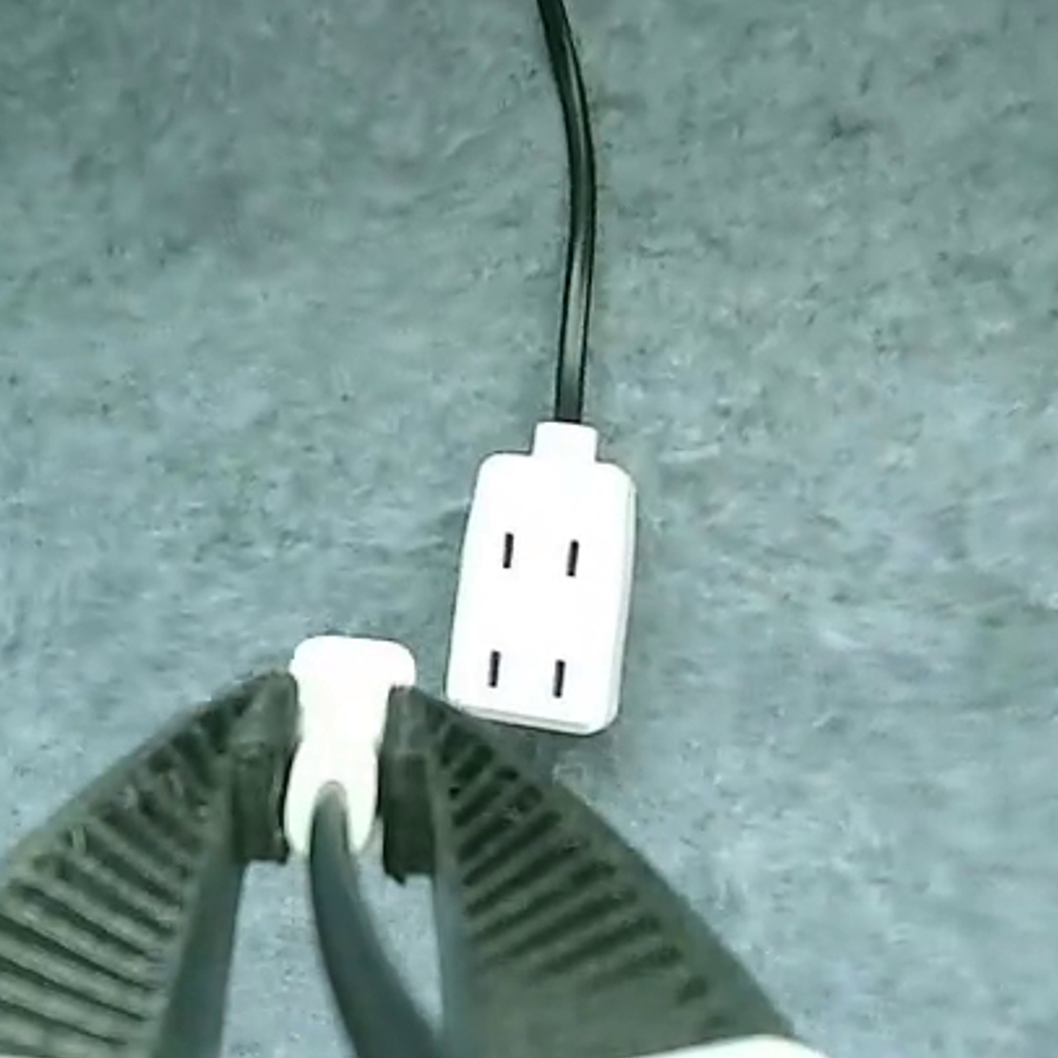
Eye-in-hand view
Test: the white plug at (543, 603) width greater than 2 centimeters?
Yes
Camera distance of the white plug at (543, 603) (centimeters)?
21.2 centimeters
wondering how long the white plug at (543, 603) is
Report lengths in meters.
0.056 meters
